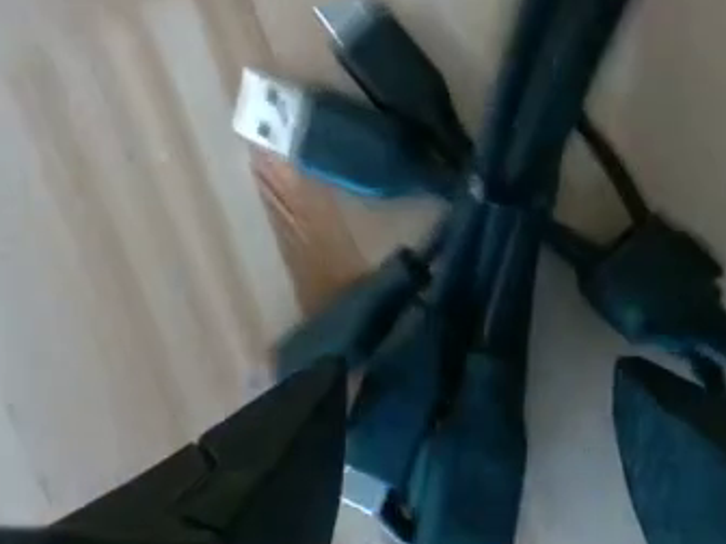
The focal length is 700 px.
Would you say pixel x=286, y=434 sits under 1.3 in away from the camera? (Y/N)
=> N
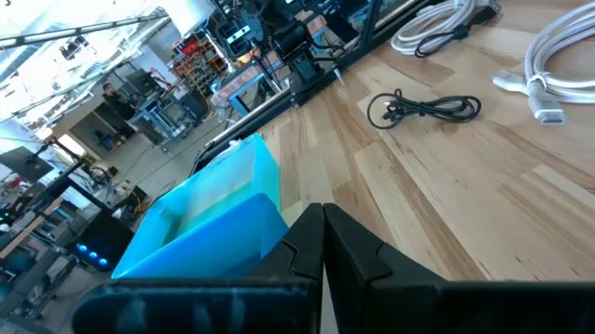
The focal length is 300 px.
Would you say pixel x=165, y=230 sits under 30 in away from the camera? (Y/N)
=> Y
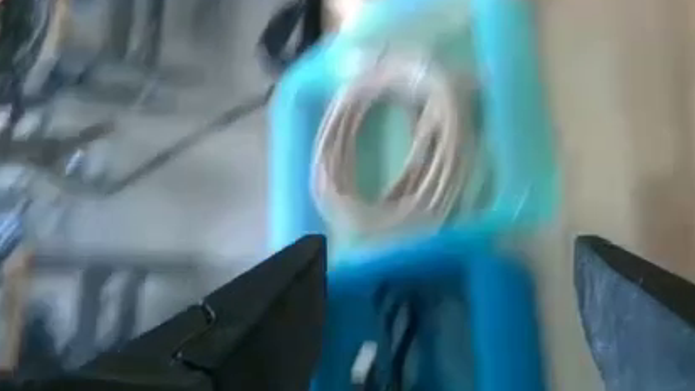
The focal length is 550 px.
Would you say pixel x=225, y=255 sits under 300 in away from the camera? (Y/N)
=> Y
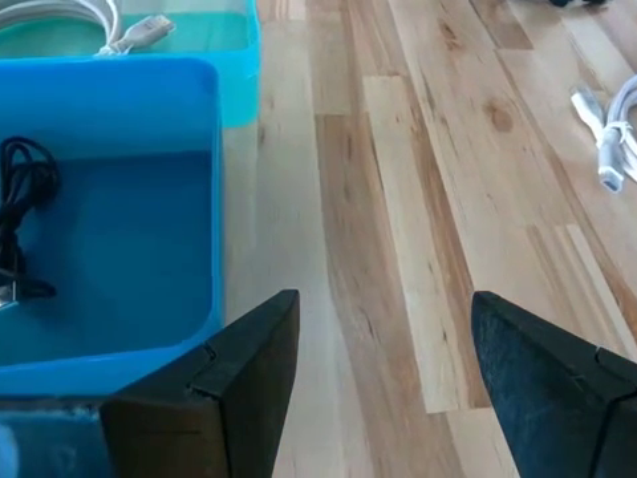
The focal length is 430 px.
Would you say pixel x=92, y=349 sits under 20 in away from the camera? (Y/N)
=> Y
